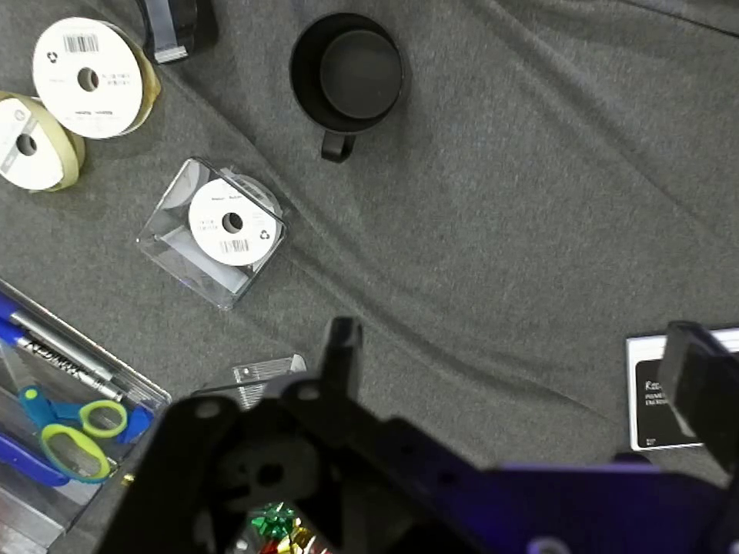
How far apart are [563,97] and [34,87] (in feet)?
1.58

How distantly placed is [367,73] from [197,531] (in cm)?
43.8

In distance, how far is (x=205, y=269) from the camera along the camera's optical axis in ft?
1.78

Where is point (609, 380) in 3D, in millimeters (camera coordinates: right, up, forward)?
(246, -106, 562)

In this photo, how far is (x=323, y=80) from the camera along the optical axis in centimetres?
47.4

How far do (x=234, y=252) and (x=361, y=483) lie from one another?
0.47 m

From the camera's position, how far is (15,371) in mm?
631

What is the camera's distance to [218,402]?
11.1 cm

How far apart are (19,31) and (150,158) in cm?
15.1

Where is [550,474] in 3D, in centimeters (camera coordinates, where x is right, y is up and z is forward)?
(3.1, -3.4, 9.4)

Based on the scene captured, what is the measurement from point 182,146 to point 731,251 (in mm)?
524

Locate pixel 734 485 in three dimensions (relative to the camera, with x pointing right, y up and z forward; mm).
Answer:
(53, -30, 78)

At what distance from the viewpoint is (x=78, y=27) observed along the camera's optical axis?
0.51 meters

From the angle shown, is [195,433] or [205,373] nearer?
[195,433]

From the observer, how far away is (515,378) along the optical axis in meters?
0.58

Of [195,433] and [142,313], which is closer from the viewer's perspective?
[195,433]

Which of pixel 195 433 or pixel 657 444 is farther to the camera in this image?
pixel 657 444

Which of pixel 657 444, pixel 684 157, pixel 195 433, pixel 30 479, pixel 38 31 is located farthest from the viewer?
pixel 30 479

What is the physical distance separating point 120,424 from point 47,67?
1.194ft

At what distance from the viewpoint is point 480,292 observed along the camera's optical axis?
55.0 centimetres

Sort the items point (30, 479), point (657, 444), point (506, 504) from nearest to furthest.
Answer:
point (506, 504) < point (657, 444) < point (30, 479)

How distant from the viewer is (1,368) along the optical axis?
63.7cm

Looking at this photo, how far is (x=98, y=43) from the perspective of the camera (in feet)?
1.68
